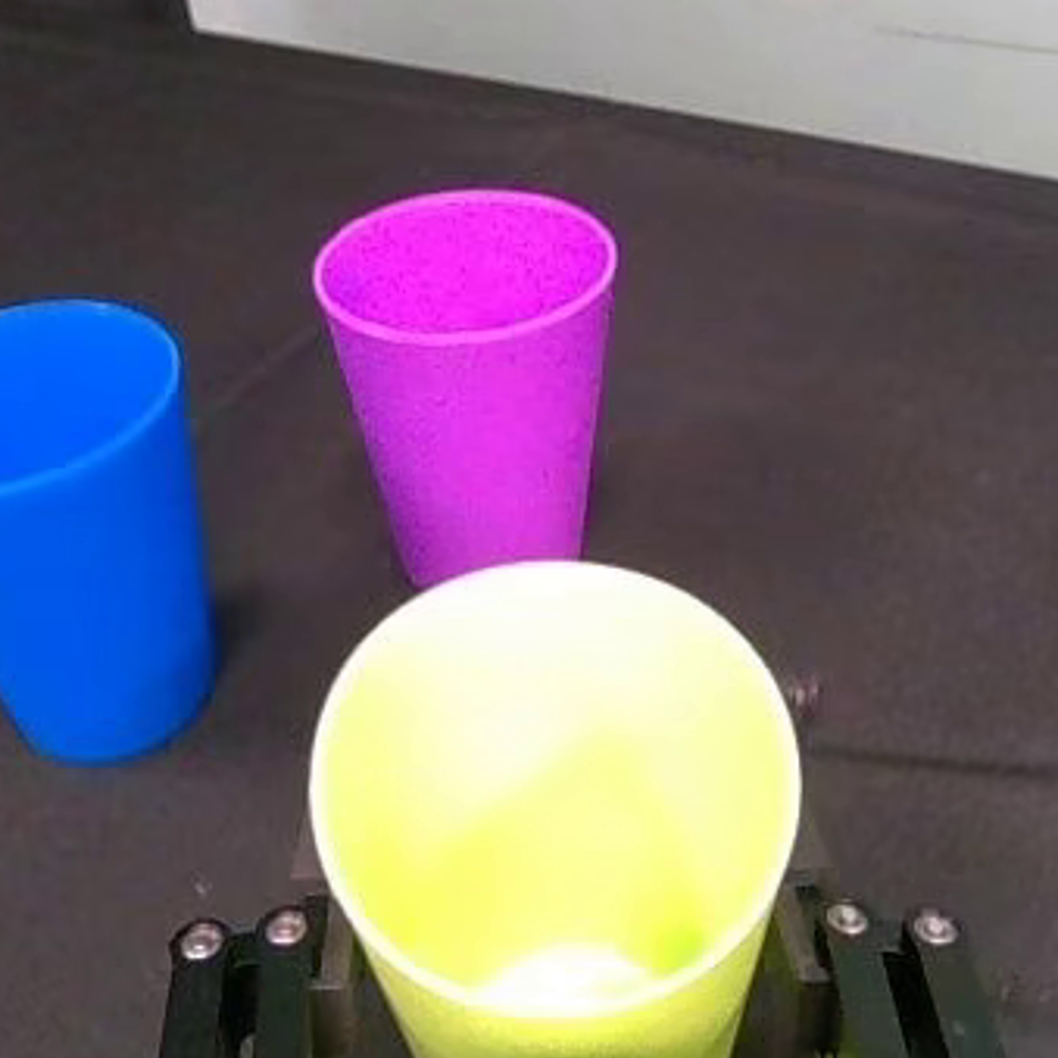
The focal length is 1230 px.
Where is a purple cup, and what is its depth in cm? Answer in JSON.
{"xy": [469, 294], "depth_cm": 29.8}
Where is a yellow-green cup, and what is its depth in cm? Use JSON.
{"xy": [560, 747], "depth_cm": 17.6}
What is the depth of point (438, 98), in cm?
55.1
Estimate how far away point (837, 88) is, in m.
0.748
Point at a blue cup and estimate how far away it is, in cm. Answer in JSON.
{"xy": [10, 447], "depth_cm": 26.4}
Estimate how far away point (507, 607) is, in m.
0.168
